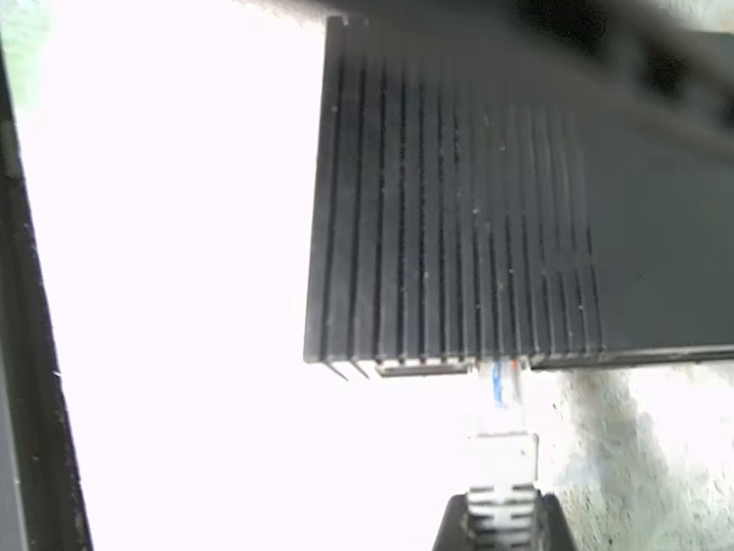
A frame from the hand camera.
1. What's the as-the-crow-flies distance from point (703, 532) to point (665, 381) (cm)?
approximately 3.6 cm
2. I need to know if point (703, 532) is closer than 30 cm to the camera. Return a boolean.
true
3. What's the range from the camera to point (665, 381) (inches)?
approximately 5.0 in
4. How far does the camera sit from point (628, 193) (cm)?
approximately 9.0 cm
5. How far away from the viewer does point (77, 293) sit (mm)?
approximately 195 mm
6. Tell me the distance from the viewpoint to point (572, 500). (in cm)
approximately 13.0 cm
